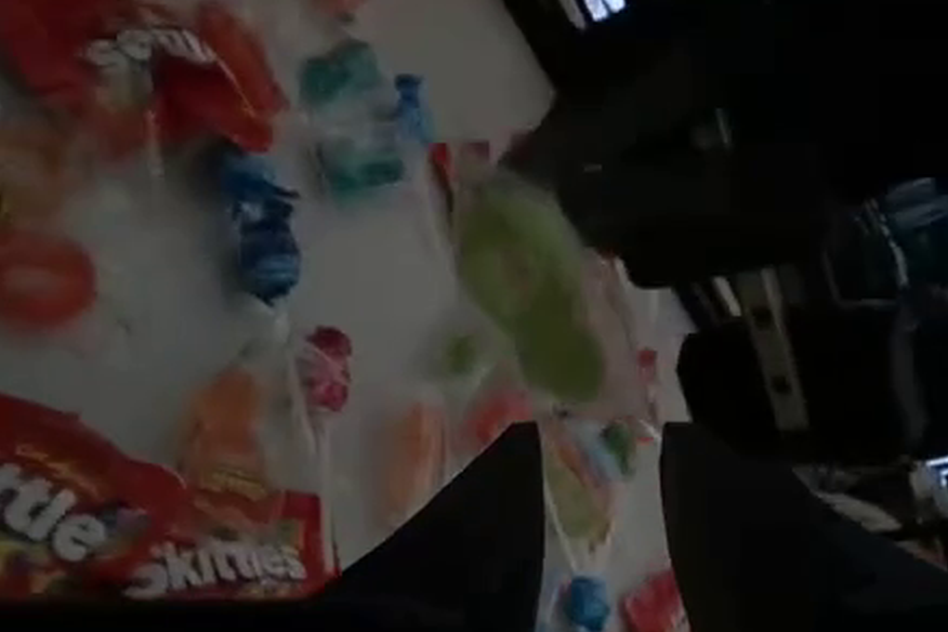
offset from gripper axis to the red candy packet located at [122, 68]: left: 13 cm, up: 5 cm
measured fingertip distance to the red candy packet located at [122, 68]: 18 cm
